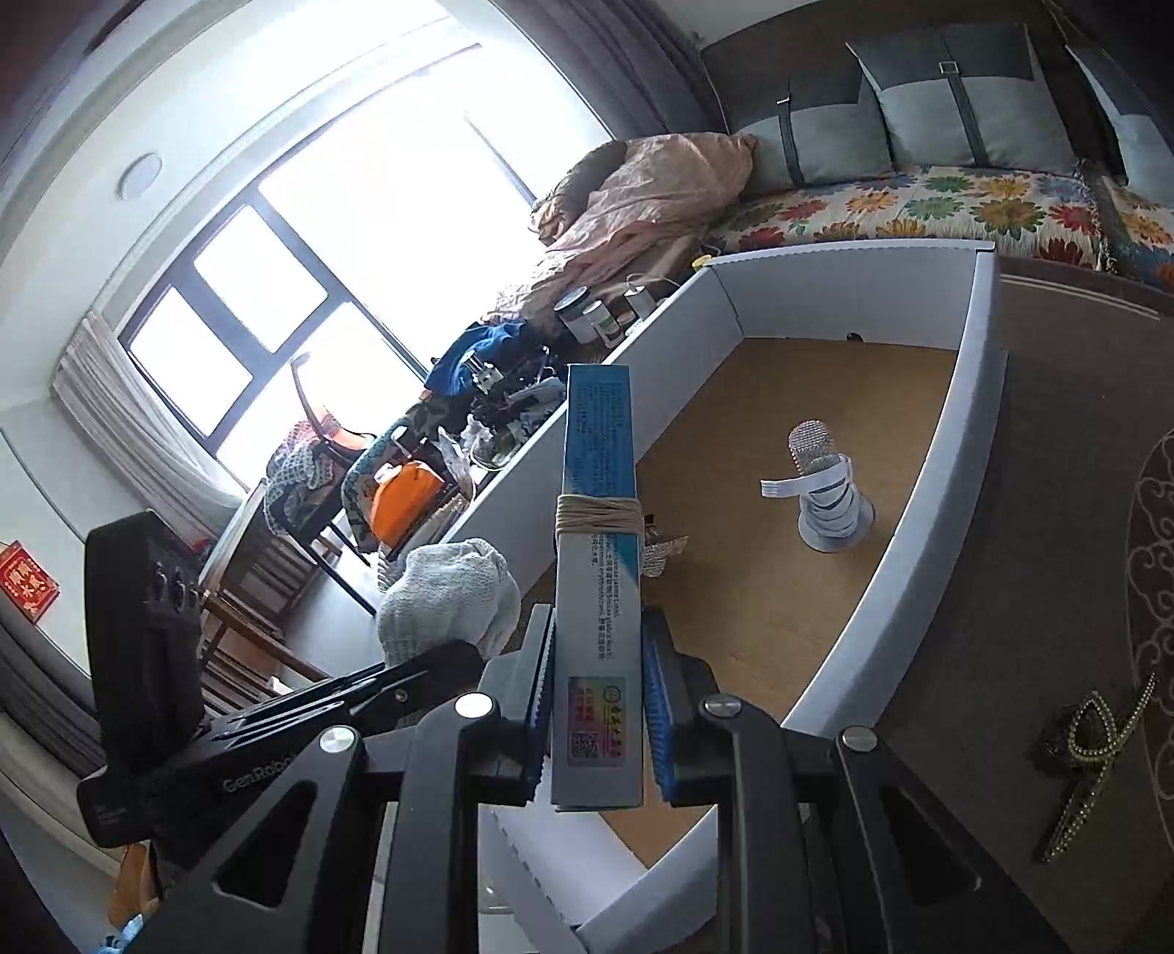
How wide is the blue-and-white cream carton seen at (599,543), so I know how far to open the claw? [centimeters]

My estimate is 2cm.

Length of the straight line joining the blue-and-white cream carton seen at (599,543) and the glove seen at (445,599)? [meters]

0.08m

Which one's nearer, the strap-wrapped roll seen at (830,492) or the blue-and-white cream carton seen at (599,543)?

That would be the blue-and-white cream carton.

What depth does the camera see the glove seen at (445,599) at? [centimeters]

17cm or so.

